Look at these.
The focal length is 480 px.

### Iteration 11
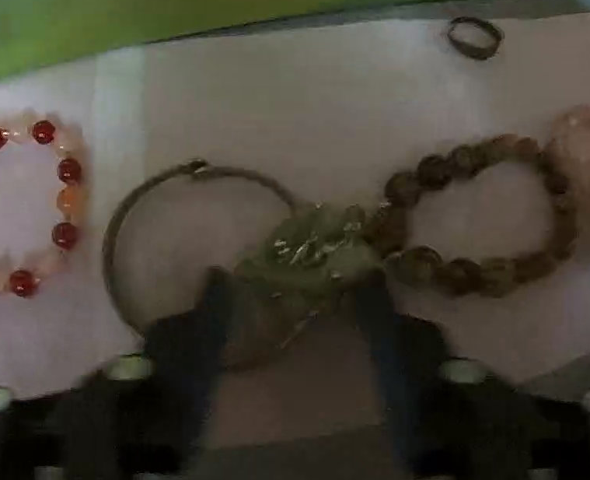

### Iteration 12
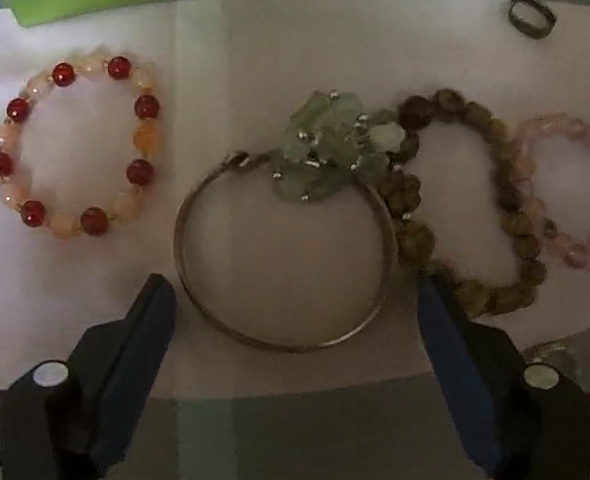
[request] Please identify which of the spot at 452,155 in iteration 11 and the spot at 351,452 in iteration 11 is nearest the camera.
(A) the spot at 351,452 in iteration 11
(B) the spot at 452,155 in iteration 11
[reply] A
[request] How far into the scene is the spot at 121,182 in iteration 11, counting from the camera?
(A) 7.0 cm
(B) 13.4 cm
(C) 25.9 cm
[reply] B
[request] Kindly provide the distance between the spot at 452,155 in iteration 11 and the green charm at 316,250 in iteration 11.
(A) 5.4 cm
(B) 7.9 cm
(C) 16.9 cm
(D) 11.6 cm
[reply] A
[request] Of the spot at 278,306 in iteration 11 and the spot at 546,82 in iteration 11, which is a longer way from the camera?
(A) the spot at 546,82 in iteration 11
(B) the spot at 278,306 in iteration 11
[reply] A
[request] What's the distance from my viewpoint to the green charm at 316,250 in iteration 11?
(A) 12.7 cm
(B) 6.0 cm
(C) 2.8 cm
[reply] A
